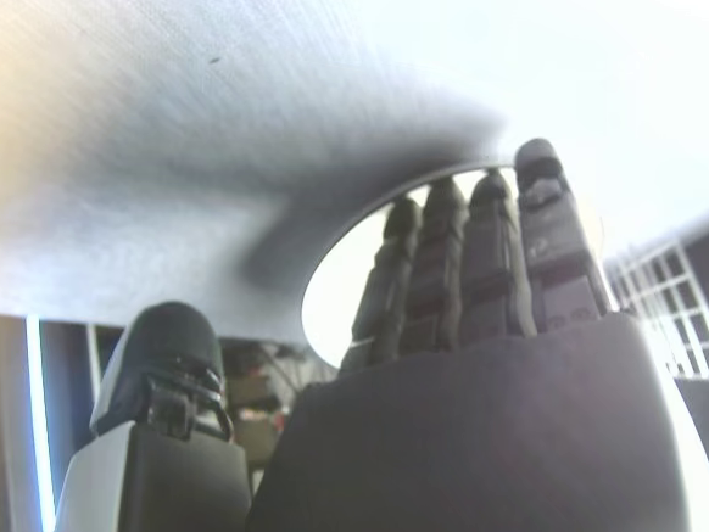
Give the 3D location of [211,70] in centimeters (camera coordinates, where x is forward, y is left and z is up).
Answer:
(11.3, 3.7, 5.2)

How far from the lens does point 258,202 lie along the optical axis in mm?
189

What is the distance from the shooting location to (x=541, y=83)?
0.497 ft

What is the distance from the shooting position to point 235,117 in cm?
13.2

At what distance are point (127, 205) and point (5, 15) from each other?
8.4 cm

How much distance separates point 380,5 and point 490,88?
6.0 cm

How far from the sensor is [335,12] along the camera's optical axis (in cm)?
10.4

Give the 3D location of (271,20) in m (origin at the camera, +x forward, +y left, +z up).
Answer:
(0.102, 0.020, 0.059)

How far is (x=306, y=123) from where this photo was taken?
5.63 inches

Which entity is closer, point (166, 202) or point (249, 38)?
point (249, 38)

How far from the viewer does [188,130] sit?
0.134 meters

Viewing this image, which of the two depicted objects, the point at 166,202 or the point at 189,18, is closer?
the point at 189,18

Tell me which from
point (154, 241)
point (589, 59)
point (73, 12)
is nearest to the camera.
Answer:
point (73, 12)

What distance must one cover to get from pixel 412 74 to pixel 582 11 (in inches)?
2.14

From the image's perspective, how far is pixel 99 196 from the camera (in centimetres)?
15.6

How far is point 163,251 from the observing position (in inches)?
8.37

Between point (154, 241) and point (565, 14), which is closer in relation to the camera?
point (565, 14)

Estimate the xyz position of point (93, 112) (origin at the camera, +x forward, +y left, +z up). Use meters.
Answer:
(0.118, 0.071, 0.042)

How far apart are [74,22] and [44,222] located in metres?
0.098

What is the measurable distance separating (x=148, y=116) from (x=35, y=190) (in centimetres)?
5.4

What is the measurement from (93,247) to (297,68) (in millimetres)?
133

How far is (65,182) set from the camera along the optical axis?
0.470ft

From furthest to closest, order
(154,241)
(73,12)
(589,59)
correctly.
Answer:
1. (154,241)
2. (589,59)
3. (73,12)
